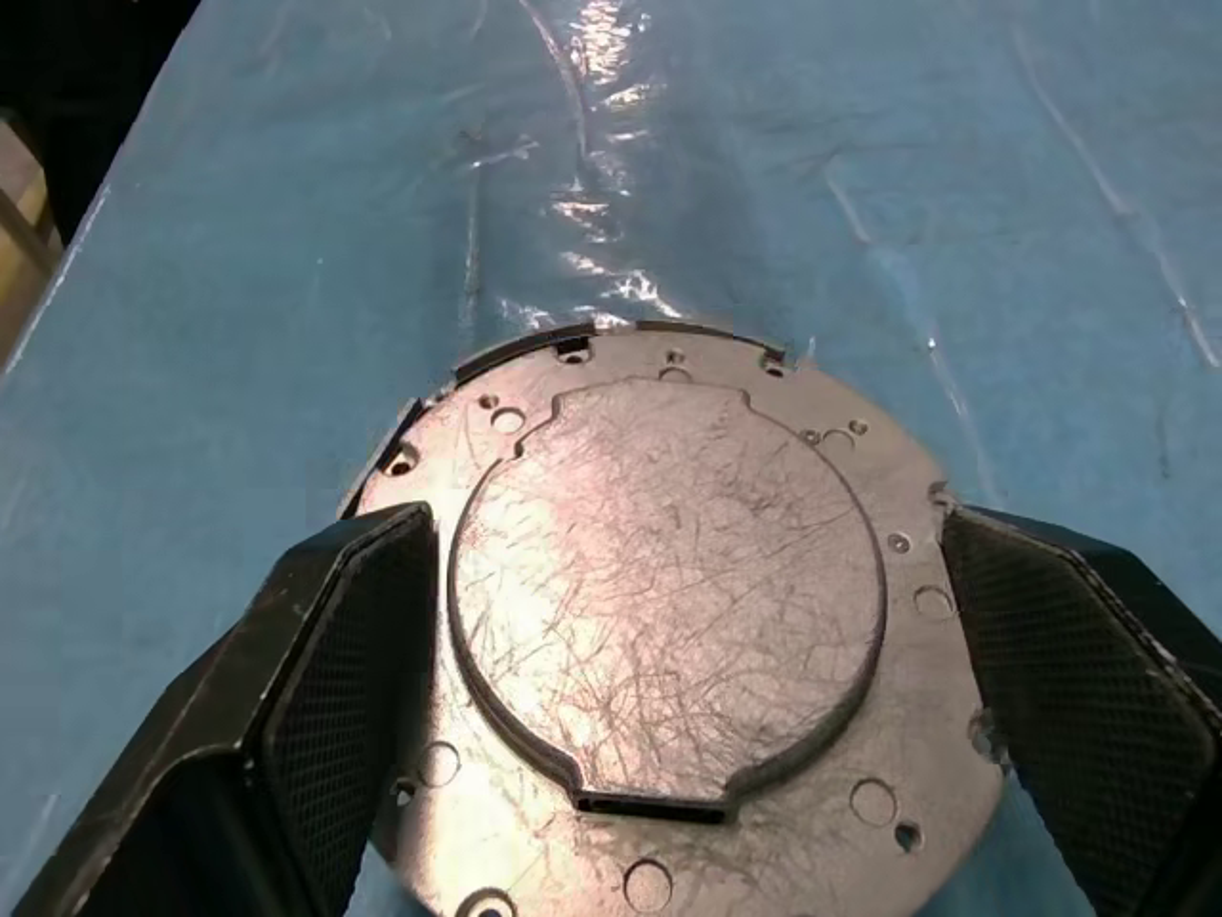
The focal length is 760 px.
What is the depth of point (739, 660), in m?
0.085
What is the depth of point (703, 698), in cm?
8.2
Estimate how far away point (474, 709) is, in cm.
8.7
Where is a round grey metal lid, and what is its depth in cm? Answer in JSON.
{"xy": [707, 698], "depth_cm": 8.2}
